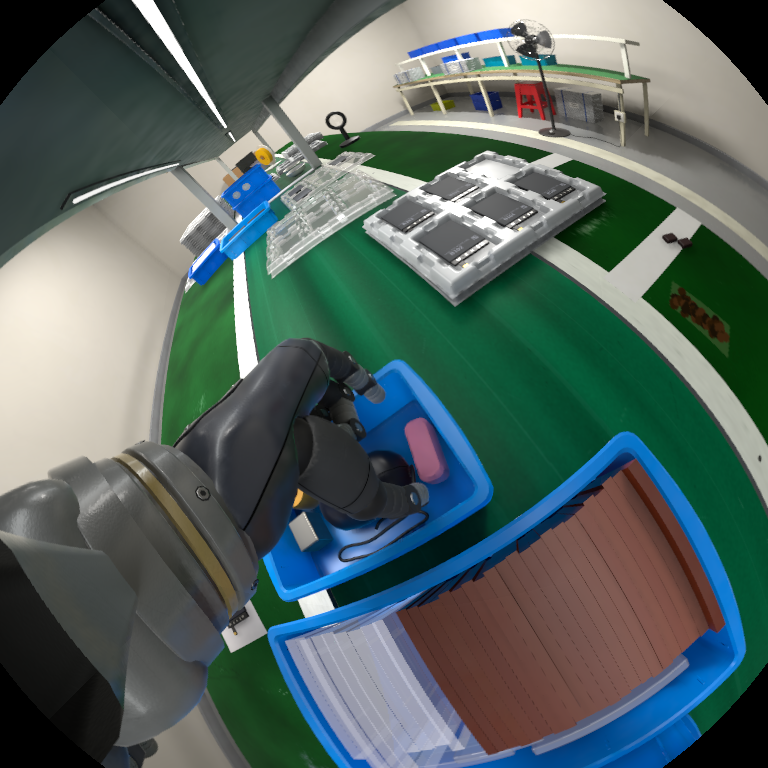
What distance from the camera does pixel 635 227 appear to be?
0.238 metres

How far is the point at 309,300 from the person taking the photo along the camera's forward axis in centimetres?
44.6

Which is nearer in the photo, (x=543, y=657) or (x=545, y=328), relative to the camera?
(x=543, y=657)

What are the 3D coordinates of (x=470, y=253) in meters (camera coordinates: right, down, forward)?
(0.105, -0.159, 0.312)

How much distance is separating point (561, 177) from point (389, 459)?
1.548 ft

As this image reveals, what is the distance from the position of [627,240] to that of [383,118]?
18.305 ft

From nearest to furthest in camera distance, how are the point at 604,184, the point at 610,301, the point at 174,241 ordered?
the point at 610,301, the point at 604,184, the point at 174,241

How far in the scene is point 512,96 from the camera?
7.996ft

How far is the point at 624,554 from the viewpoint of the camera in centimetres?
9.5

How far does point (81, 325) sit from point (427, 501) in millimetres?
3545

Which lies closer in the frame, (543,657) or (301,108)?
(543,657)

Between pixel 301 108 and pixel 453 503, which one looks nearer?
pixel 453 503

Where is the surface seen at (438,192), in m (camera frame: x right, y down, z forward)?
(0.092, -0.324, 0.402)

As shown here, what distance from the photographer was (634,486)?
107 millimetres

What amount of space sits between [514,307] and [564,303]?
5.7 cm

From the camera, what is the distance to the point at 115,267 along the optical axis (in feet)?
8.141

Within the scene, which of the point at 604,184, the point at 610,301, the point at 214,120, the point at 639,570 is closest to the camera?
the point at 639,570

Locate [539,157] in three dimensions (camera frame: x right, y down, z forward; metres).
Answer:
(0.305, -0.445, 0.377)

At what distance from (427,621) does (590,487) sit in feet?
0.435

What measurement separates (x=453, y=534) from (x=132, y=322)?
3.994 meters

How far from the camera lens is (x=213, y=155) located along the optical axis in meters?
1.318

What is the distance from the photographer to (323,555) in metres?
0.249

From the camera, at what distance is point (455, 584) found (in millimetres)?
144
